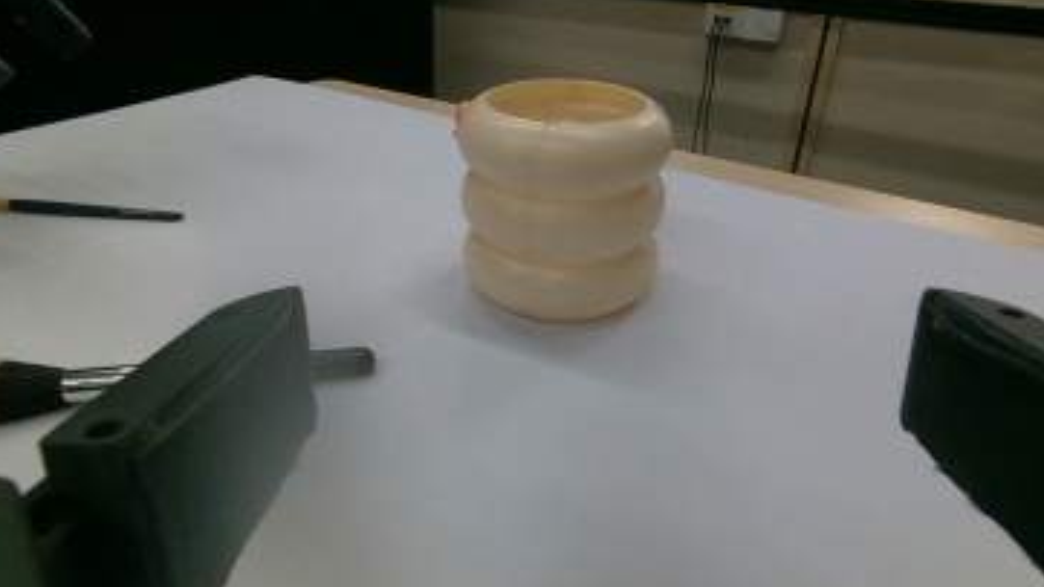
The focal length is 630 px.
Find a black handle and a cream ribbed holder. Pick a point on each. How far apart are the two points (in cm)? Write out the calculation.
Black handle: pixel (41, 388), depth ≈ 24.3 cm
Cream ribbed holder: pixel (568, 198), depth ≈ 27.3 cm
Difference across the image ≈ 22.0 cm
Depth difference = 27.3 − 24.3 = 3.0 cm
Straight-line distance = √(difference across the image² + depth difference²) = √(22.0² + 3.0²) = 22.2 cm
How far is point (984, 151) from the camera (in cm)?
133.7
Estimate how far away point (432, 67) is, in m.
1.535
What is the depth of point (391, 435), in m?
0.243
